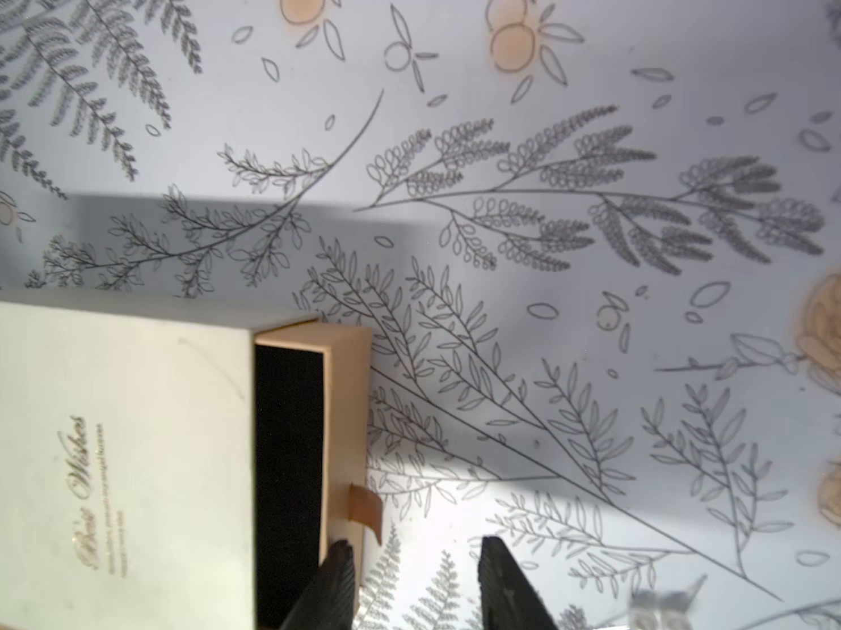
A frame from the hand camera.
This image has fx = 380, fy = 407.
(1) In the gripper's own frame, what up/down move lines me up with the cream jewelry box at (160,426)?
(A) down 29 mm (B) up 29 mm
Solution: B
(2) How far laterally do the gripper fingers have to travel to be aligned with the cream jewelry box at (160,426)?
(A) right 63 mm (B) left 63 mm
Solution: B
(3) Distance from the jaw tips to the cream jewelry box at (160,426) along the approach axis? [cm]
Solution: 1.2 cm
